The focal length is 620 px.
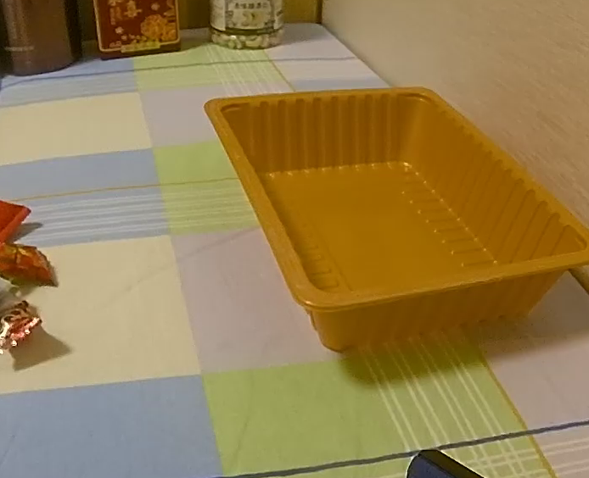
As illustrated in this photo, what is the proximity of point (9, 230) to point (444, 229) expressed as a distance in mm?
338

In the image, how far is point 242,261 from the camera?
0.451 m

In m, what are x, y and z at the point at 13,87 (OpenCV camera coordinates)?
(-0.338, -0.194, 0.714)

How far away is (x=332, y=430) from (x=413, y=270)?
15.8 cm

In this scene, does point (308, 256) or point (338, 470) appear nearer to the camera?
point (338, 470)

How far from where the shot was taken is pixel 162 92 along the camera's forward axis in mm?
696

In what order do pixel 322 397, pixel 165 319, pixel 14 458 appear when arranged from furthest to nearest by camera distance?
pixel 165 319, pixel 322 397, pixel 14 458

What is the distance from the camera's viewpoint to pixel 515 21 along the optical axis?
1.634 ft

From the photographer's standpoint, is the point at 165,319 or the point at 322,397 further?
the point at 165,319

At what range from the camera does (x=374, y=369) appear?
1.217 ft

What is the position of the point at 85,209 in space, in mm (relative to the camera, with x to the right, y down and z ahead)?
(-169, -26, 498)

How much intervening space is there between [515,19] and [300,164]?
230 millimetres

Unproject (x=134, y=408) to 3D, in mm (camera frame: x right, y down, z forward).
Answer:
(-87, 93, 335)

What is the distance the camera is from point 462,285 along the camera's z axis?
33.8 cm

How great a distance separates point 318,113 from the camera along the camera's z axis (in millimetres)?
547

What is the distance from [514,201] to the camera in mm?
450

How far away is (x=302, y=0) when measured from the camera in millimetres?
909

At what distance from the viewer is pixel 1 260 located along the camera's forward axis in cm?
39.7

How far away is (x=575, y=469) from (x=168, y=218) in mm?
344

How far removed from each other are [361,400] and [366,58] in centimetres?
56.3

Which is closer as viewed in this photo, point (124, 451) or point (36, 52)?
point (124, 451)

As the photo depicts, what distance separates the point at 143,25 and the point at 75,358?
1.758 feet

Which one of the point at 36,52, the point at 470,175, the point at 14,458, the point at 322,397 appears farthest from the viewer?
the point at 36,52
